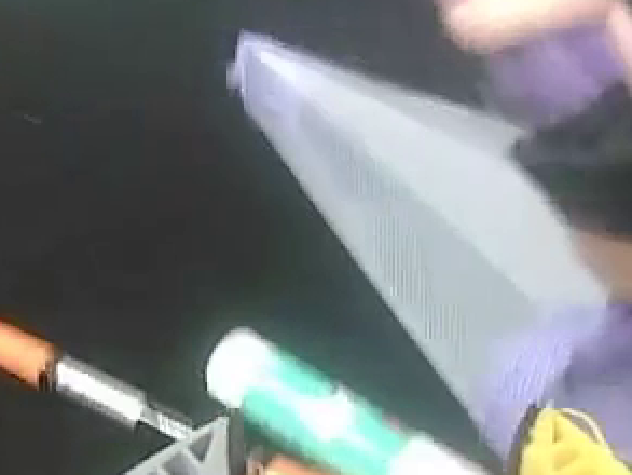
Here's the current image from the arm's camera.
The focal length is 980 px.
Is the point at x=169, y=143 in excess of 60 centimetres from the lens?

No

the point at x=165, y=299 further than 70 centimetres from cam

No

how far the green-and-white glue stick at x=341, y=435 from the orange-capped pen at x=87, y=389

~7.7 centimetres

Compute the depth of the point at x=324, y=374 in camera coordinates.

~29.2 centimetres

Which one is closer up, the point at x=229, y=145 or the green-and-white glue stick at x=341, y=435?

The green-and-white glue stick at x=341, y=435

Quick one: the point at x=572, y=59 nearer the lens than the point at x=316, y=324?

Yes

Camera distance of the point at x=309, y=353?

~29.9 centimetres

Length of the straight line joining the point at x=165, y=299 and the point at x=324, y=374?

~6.2 centimetres

